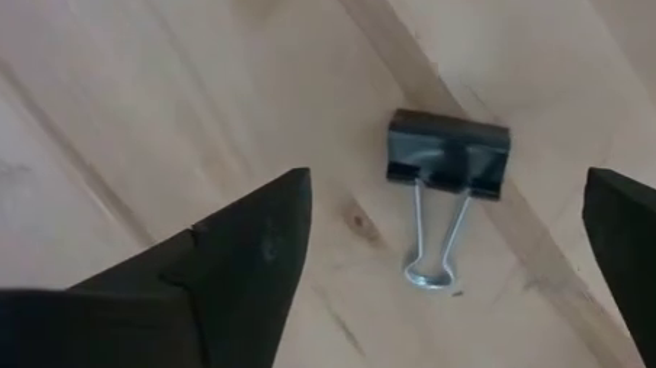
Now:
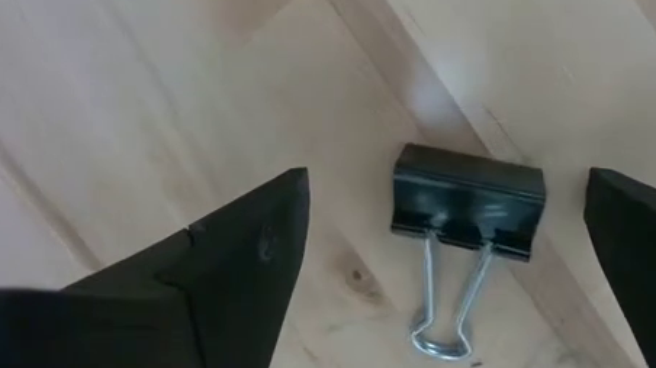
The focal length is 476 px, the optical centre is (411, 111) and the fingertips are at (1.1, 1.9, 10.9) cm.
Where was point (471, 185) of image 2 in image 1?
[452, 142]
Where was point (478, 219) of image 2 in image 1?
[458, 168]
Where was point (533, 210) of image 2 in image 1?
[500, 158]
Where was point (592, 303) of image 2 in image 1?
[551, 235]
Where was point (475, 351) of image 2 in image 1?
[457, 281]
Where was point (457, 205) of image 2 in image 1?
[441, 158]
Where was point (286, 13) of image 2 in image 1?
[297, 2]
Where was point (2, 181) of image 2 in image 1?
[51, 155]
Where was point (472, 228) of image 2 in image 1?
[453, 176]
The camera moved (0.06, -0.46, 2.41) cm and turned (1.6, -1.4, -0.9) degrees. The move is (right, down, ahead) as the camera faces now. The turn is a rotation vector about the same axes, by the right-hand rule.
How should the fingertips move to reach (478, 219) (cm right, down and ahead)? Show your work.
In image 1: (458, 168)
Lens distortion: small
Without the rotation = (458, 168) rotated by (-1.6, 1.4, 0.9) degrees = (469, 183)
Shift in y = 183 - 219 = -36 px
Pixels from centre = 183 - 111 = 72 px
Depth = (focal length * move down - pixels from centre * move ahead) / shift = (476 * (-0.46) - 72 * 2.41) / (-36) = (-218.96 - 173.52) / (-36) = -392.48 / (-36) = 10.9 cm
Right of the camera = (x - centre x) * depth / focal length = (478 - 411) * 10.9 / 476 = 1.5 cm
Down from the camera = (y - centre y) * depth / focal length = (219 - 111) * 10.9 / 476 = 2.5 cm
From the fingertips = (right, down, depth) - fingertips = (1.5, 2.5, 10.9) - (1.1, 1.9, 10.9) = (0.4, 0.6, 0.0) cm
Is that point where the fingertips would close? yes
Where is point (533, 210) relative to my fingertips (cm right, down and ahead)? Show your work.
In image 1: (500, 158)
Lens distortion: small
Without the rotation = (500, 158) rotated by (-1.6, 1.4, 0.9) degrees = (512, 173)
Shift in y = 173 - 210 = -37 px
Pixels from centre = 173 - 111 = 62 px
Depth = (focal length * move down - pixels from centre * move ahead) / shift = (476 * (-0.46) - 62 * 2.41) / (-37) = (-218.96 - 149.42) / (-37) = -368.38 / (-37) = 10.0 cm
Right of the camera = (x - centre x) * depth / focal length = (533 - 411) * 10.0 / 476 = 2.6 cm
Down from the camera = (y - centre y) * depth / focal length = (210 - 111) * 10.0 / 476 = 2.1 cm
From the fingertips = (right, down, depth) - fingertips = (2.6, 2.1, 10.0) - (1.1, 1.9, 10.9) = (1.5, 0.2, -0.9) cm
Is that point where the fingertips would close? yes
